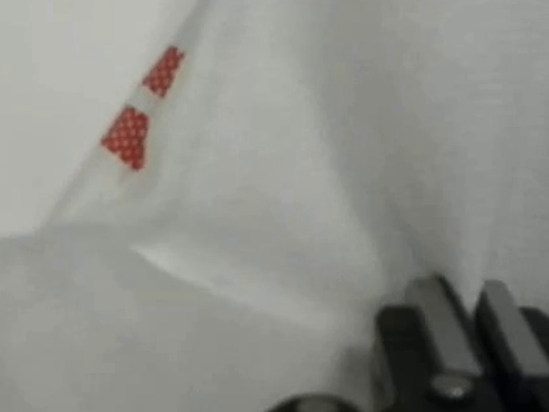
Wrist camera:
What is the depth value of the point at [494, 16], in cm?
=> 16.1 centimetres
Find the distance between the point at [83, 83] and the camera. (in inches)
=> 8.1 inches
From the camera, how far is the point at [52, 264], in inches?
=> 7.2 inches
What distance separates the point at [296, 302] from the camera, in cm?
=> 17.7 centimetres
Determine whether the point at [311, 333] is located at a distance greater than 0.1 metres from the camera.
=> yes
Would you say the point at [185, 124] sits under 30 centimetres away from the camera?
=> yes
